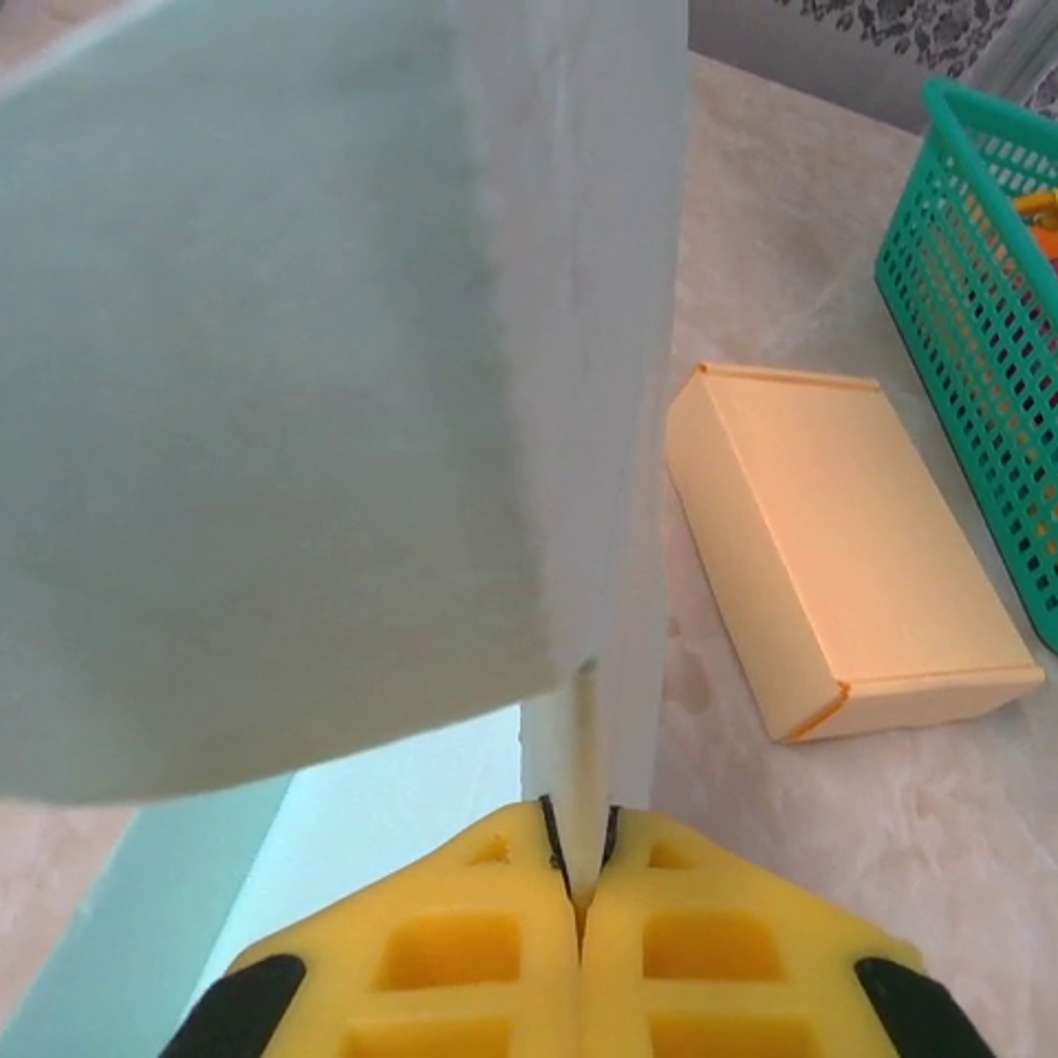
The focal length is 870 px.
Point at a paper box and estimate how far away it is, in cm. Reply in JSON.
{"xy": [845, 552], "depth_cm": 32.4}
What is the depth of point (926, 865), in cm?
31.0
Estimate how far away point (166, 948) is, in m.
0.20
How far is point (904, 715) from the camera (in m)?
0.32
